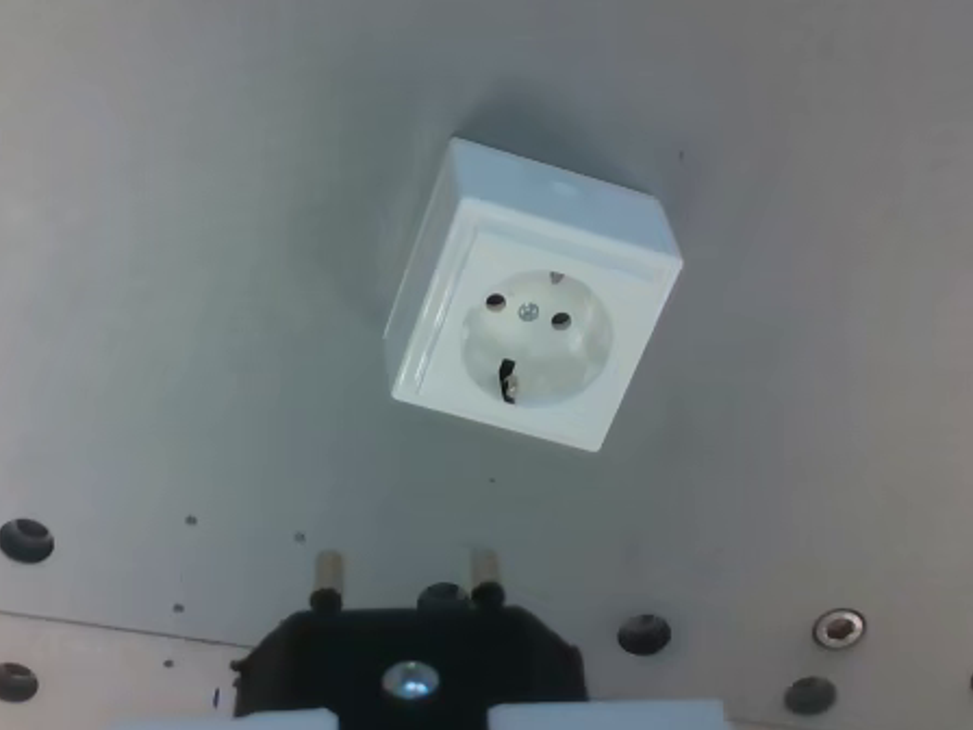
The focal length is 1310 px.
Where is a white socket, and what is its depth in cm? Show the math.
Location: (541, 270)
Endpoints: (495, 424), (570, 174)
Size in the image = √((570 − 495)² + (424 − 174)²) = 261 px
Actual size ≈ 7.2 cm
Depth = focal length × actual size ÷ size in the image = 1310 × 7.2 ÷ 261 = 36.1 cm
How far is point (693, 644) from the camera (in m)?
0.45
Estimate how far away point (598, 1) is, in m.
0.35
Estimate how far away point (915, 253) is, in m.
0.39
